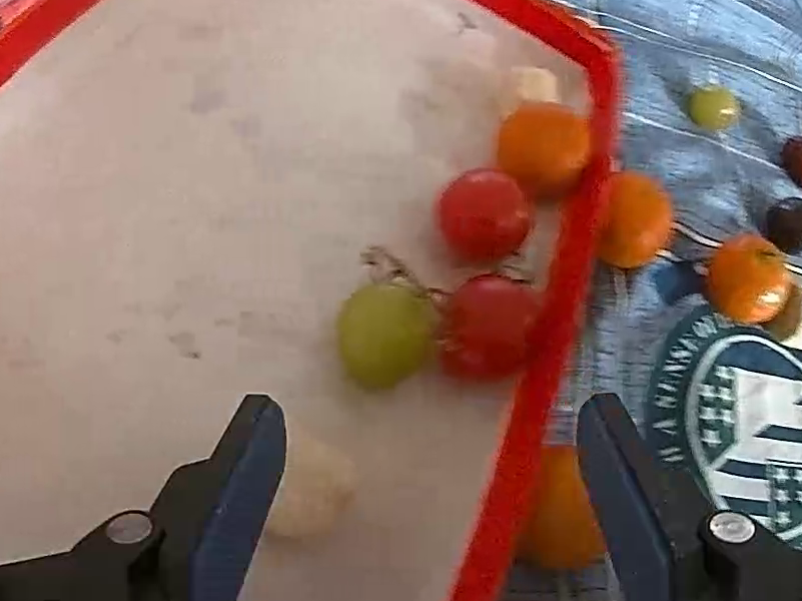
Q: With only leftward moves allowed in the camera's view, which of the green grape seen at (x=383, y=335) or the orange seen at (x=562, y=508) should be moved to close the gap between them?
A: the orange
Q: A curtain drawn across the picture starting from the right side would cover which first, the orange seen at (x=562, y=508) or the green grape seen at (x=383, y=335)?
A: the orange
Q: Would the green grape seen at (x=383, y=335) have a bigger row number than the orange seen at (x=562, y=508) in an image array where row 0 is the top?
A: no
